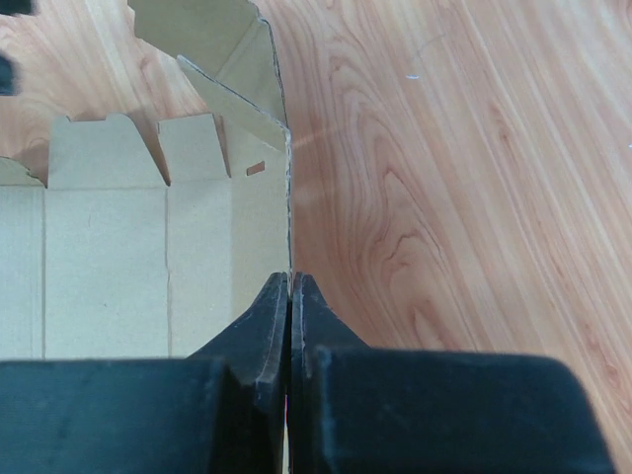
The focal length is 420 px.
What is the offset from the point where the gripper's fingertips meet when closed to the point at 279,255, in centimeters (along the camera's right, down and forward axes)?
(-0.7, -0.6, 11.4)

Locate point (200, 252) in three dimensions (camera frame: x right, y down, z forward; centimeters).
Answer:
(-7.4, 1.0, 26.9)

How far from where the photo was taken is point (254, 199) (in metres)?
0.264

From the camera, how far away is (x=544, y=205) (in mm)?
247

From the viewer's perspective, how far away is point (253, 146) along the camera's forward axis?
26.2cm

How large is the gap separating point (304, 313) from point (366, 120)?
180 mm

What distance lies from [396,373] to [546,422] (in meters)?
0.011

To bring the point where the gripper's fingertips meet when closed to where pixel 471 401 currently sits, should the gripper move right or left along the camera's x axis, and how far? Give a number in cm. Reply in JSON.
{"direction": "right", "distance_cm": 2.7}

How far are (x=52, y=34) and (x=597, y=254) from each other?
0.372m

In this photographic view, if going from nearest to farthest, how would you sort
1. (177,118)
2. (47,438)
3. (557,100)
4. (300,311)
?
(47,438)
(300,311)
(557,100)
(177,118)

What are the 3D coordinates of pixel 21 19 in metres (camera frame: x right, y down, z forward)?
(-0.207, -0.153, 0.281)

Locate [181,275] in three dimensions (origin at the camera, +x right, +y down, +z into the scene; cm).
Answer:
(-8.8, 2.5, 27.0)

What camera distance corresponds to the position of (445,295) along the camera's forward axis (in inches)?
9.95

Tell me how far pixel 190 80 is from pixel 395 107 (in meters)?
0.128

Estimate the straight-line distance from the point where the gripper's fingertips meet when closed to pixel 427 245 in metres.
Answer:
0.133

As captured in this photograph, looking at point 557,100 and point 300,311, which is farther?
point 557,100

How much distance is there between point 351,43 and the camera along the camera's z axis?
0.846 ft

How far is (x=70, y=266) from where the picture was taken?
27.7cm

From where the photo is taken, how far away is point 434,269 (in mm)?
253

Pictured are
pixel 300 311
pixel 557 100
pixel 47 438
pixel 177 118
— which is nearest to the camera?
pixel 47 438

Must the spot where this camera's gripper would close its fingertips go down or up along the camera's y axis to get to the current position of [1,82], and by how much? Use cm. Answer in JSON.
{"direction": "up", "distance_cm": 6.5}

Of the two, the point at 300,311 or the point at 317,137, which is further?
the point at 317,137

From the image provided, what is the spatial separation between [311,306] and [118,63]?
0.249 m

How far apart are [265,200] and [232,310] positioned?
0.238ft

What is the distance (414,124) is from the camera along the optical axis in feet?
0.834

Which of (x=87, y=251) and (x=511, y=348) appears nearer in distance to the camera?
(x=511, y=348)

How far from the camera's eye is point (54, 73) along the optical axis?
0.278 metres
